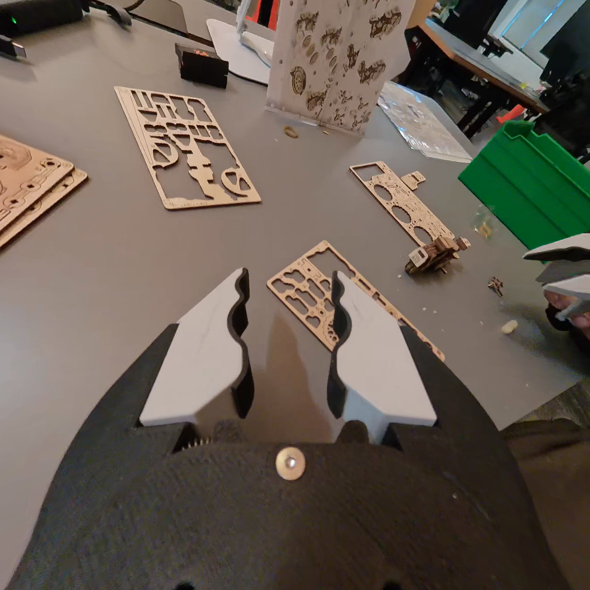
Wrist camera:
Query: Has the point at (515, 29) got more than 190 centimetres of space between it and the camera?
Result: Yep.
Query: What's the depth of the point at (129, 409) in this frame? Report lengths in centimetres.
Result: 6.4 centimetres, roughly.
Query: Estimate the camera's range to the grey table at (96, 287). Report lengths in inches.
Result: 6.3 inches from the camera.
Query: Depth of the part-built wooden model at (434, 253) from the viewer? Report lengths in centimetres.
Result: Roughly 25.4 centimetres from the viewpoint.
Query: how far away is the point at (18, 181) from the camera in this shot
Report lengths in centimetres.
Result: Roughly 16.6 centimetres.
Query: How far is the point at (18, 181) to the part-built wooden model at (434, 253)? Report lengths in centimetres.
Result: About 34.1 centimetres, straight-line.
